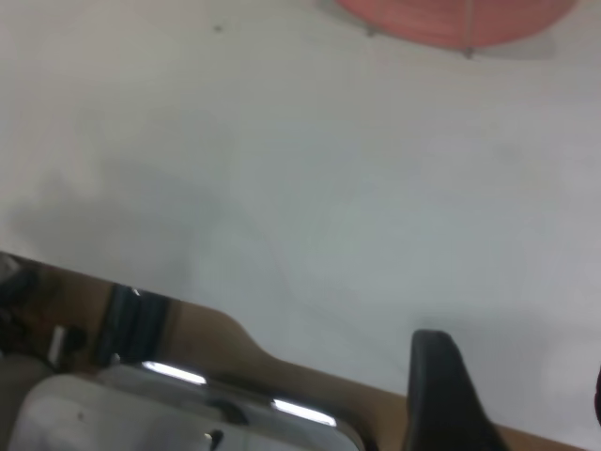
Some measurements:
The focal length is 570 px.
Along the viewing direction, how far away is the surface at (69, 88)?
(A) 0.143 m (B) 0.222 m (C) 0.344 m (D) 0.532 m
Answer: D
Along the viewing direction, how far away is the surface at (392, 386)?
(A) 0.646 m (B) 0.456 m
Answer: B
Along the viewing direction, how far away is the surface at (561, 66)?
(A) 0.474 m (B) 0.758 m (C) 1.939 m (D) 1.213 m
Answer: A
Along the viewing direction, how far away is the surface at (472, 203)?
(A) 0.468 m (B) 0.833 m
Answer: A
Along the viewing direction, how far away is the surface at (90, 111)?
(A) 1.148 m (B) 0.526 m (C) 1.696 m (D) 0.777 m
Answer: B
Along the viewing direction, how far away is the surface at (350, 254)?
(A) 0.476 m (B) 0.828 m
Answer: A
